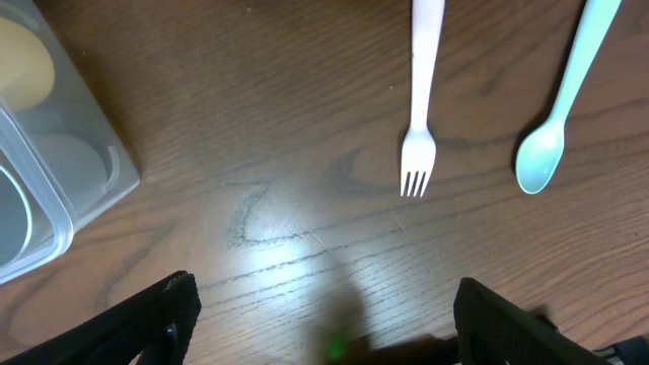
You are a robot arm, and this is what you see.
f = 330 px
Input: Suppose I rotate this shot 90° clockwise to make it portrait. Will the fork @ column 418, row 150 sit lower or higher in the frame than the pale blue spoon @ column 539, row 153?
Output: higher
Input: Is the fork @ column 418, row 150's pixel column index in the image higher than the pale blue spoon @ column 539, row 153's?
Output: no
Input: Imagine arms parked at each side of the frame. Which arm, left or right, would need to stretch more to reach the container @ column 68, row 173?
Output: right
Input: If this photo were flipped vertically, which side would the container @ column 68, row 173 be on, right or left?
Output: left
